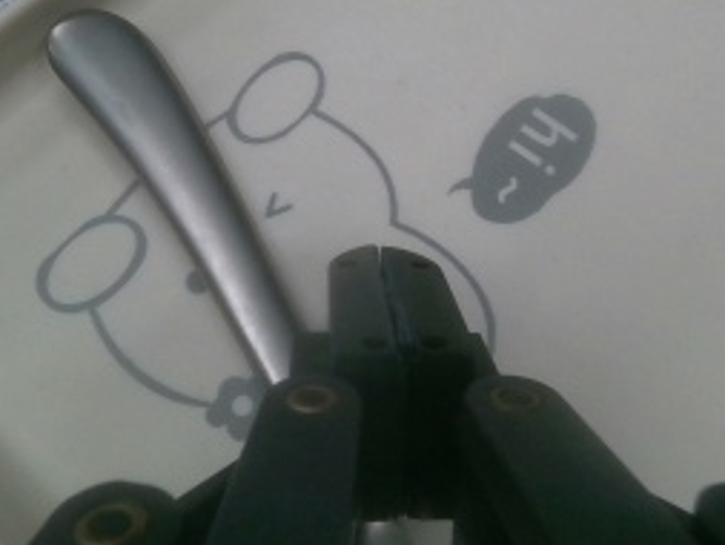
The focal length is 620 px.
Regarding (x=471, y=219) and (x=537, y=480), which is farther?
(x=471, y=219)

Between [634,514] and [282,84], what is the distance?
97mm

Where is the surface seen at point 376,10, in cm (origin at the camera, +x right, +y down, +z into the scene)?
(0.3, -5.4, 12.6)

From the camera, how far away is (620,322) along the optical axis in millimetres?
120

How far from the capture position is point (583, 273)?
121 millimetres

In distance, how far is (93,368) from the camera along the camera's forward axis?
107mm

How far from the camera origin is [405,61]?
0.12 metres

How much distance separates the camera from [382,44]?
12.5cm

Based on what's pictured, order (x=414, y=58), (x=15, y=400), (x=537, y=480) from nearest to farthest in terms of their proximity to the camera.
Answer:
(x=537, y=480) < (x=15, y=400) < (x=414, y=58)

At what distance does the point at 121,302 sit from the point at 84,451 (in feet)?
0.09

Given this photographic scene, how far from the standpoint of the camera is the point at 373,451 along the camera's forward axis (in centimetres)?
7.3

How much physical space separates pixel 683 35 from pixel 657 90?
1.5 centimetres

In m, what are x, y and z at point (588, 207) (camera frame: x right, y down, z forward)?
(0.044, -0.013, 0.124)

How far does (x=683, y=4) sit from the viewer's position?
13.5cm

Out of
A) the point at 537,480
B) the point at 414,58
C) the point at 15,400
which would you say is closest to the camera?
the point at 537,480

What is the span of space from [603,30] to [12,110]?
11.9 centimetres

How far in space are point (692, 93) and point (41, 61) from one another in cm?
13.0

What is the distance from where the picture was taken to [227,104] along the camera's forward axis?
0.12 m

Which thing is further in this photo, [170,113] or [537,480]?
[170,113]

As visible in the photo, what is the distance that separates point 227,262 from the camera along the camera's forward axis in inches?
4.32

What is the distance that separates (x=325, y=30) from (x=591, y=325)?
0.08m

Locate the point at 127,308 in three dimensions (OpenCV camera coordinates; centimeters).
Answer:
(-4.2, 0.6, 10.9)
